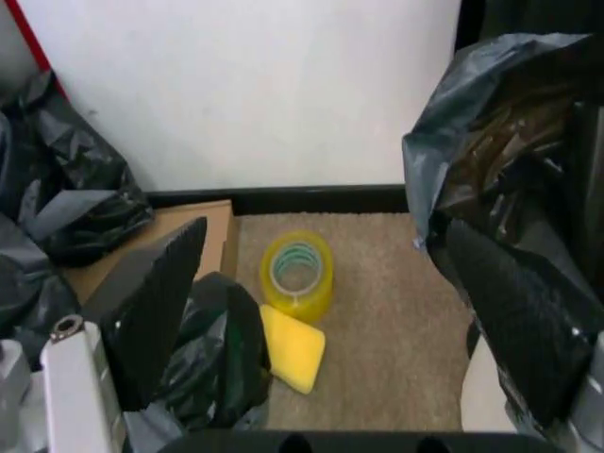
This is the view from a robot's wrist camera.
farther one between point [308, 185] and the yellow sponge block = Point [308, 185]
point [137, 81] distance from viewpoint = 0.479 meters
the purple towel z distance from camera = Not in view
